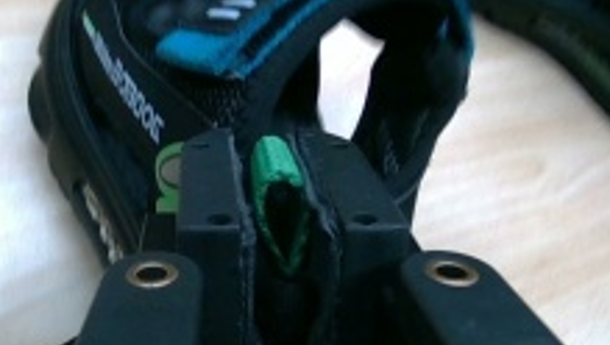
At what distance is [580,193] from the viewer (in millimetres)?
235

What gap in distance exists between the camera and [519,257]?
0.686 ft

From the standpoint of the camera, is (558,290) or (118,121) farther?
(558,290)

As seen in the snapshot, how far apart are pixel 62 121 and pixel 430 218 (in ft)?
0.400

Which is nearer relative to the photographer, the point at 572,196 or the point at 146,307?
the point at 146,307

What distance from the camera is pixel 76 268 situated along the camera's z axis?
0.157m

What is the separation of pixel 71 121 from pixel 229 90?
46 mm

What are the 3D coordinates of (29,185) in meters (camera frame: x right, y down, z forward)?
(-0.079, 0.004, 0.165)

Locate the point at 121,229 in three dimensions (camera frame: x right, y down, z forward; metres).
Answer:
(-0.039, 0.012, 0.125)

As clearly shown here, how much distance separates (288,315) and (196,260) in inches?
0.83

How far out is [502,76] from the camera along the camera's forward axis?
25.7 cm

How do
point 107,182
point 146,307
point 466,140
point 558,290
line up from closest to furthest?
point 146,307, point 107,182, point 558,290, point 466,140

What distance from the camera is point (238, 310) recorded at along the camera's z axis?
8.1 centimetres

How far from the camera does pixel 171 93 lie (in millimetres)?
125

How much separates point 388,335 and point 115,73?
0.282 ft

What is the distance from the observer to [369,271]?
0.085m

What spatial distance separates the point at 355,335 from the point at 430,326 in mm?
20

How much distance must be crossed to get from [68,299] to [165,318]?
0.099 metres

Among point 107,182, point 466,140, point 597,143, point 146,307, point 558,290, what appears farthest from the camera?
point 597,143

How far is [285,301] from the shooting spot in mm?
95

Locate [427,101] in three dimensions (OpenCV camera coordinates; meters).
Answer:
(0.029, -0.017, 0.153)

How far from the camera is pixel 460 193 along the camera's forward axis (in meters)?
0.216

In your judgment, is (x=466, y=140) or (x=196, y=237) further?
(x=466, y=140)
